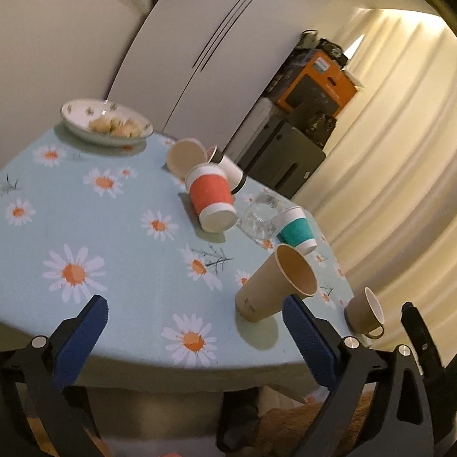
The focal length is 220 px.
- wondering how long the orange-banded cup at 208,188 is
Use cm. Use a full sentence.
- The longest side of the orange-banded cup at 208,188 is approximately 11.1cm.
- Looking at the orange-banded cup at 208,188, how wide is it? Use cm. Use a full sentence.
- The width of the orange-banded cup at 208,188 is 6.0cm.
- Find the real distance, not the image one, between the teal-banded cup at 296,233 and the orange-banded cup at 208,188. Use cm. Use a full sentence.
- Going straight from the teal-banded cup at 296,233 to the orange-banded cup at 208,188 covers 21.8cm.
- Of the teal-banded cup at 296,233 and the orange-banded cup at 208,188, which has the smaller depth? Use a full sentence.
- Between the orange-banded cup at 208,188 and the teal-banded cup at 296,233, the nearer to the camera turns out to be the orange-banded cup.
